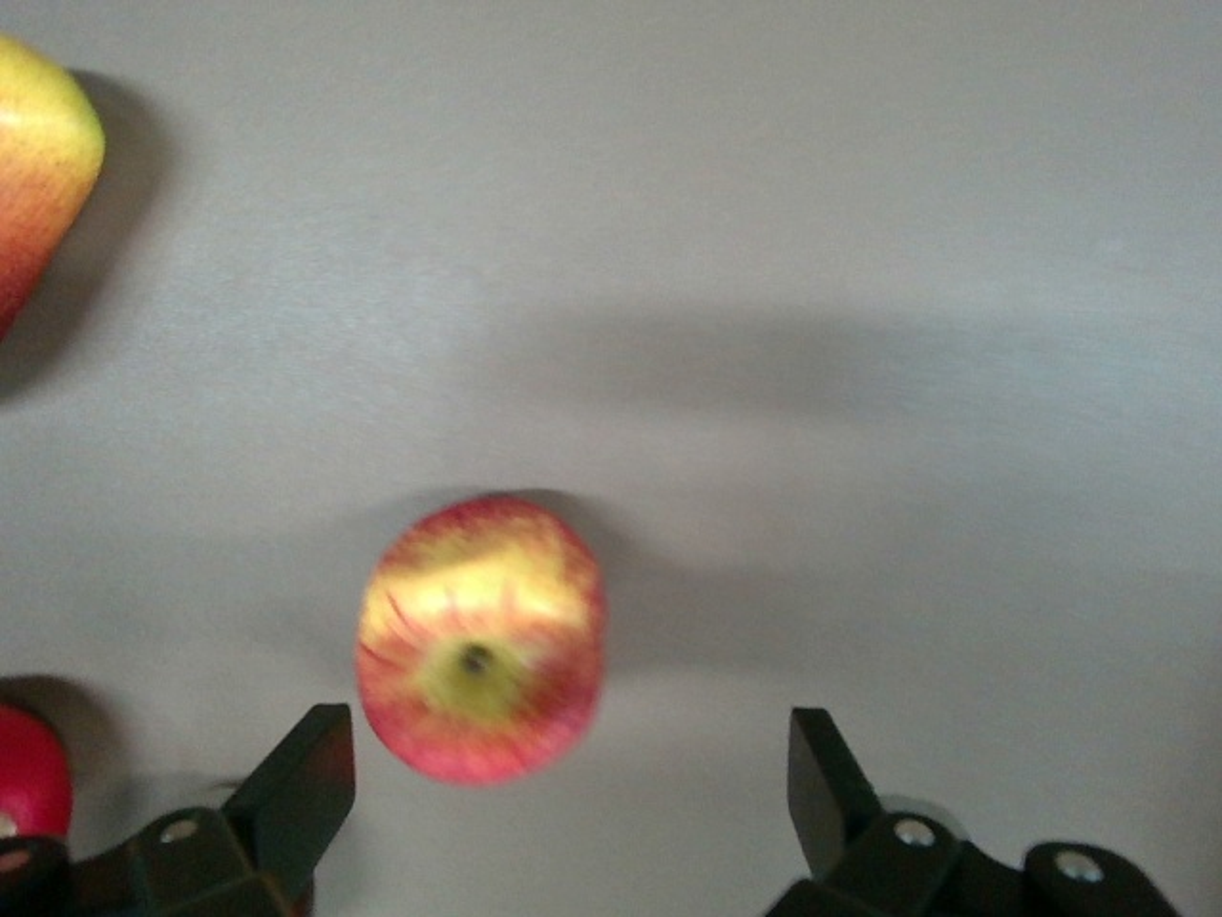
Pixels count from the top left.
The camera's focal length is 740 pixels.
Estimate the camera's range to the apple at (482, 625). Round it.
~18 cm

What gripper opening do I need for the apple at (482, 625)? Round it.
~6 cm

